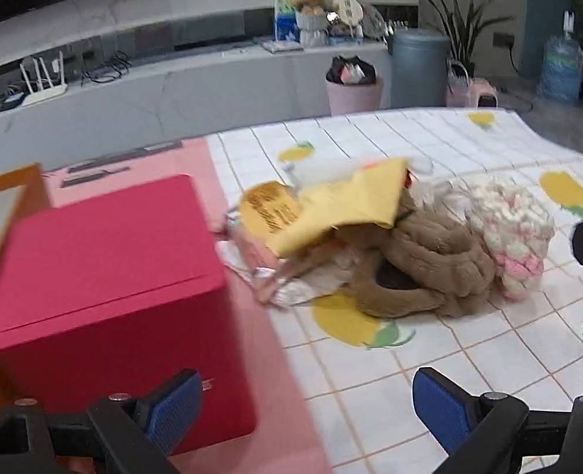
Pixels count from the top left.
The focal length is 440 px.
Who's closer to the camera, the red cube box at column 107, row 303 or the yellow cloth at column 346, row 209?
The red cube box.
Who's closer to the camera, the spot at pixel column 233, row 466 or the spot at pixel column 401, row 242?
The spot at pixel column 233, row 466.
Who's closer to the camera, the spot at pixel column 67, row 101 or the spot at pixel column 545, row 438?
The spot at pixel column 545, row 438.
Who's closer to the camera, the spot at pixel column 218, row 239 or the spot at pixel column 40, row 75?
The spot at pixel column 218, row 239.
distance from camera to the spot at pixel column 579, row 186? (in mm) No need to be exact.
481 millimetres.
I need the actual distance from the spot at pixel column 40, row 75 to the red cube box at column 107, row 303, not the on-screen one. (in mm) No need to be exact.
1871 millimetres.
Q: distance between the yellow cloth at column 346, row 209 and the spot at pixel column 67, row 101? (in mm) No need to be exact.
1587 millimetres.
How far is the spot at pixel column 233, row 466 to the spot at pixel column 401, row 242? (in mm) No need to be exact.
189 millimetres.
